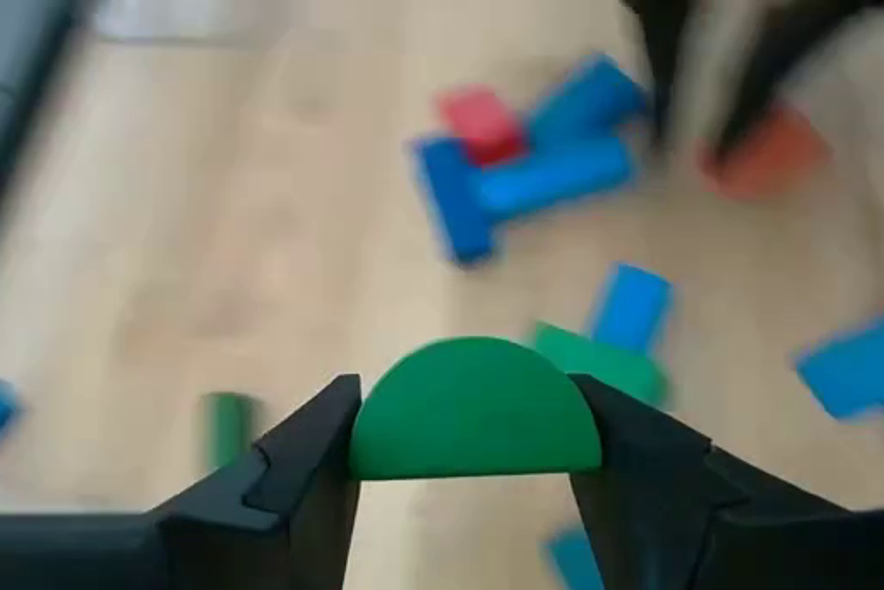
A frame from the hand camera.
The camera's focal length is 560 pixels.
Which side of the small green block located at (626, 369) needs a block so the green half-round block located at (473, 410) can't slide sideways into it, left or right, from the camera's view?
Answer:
Left.
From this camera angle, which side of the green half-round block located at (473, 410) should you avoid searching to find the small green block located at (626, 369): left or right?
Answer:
Left.
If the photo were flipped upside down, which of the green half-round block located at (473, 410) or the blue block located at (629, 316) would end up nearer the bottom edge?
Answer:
The blue block.
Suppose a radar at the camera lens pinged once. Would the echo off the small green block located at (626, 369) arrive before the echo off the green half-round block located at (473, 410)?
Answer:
No.
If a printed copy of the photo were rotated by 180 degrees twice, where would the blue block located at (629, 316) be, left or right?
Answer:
Right.
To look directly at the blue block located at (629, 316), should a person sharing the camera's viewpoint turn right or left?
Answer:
Right.
